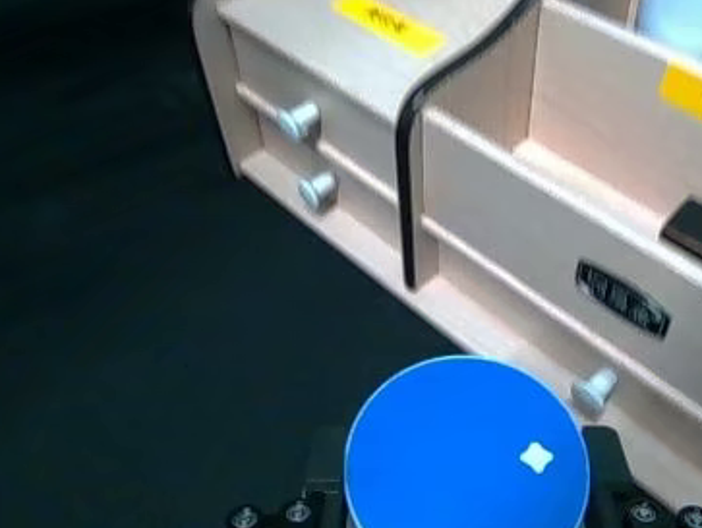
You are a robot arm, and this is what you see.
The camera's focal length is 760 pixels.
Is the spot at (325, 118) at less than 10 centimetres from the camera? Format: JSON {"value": false}
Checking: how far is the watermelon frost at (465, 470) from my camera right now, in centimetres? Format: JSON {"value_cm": 14.6}
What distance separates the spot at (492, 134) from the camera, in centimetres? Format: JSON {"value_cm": 26.3}
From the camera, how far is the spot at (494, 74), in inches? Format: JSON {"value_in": 9.6}
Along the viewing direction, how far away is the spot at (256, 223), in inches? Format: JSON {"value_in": 13.0}
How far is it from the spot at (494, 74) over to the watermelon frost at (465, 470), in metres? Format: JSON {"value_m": 0.143}
